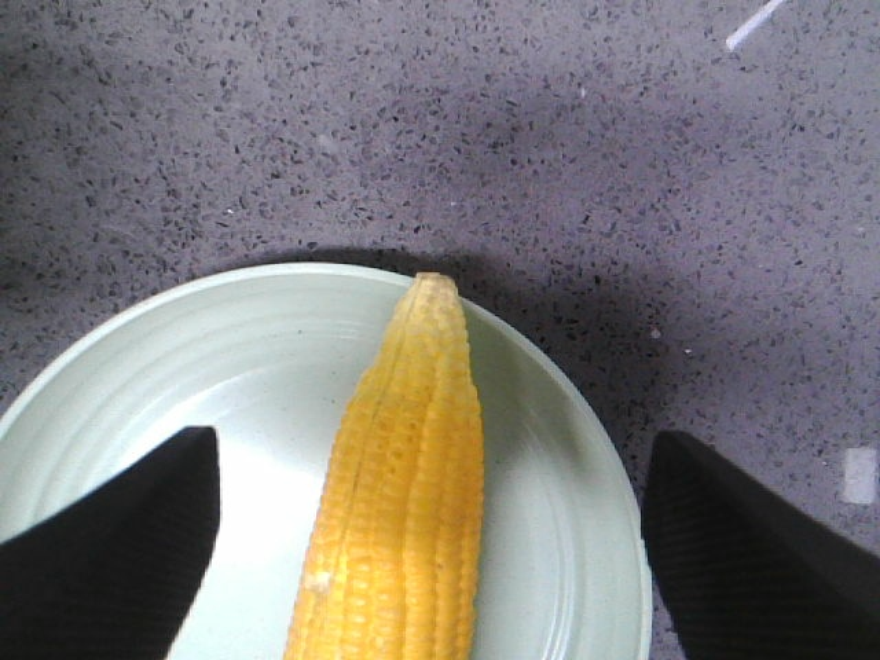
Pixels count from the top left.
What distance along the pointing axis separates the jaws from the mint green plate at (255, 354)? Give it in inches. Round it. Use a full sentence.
The forward distance from the fingertips along the approach axis to the mint green plate at (255, 354) is 3 in.
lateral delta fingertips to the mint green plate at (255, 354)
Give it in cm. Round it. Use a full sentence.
To line the gripper up with the mint green plate at (255, 354), it needs to move 5 cm left.
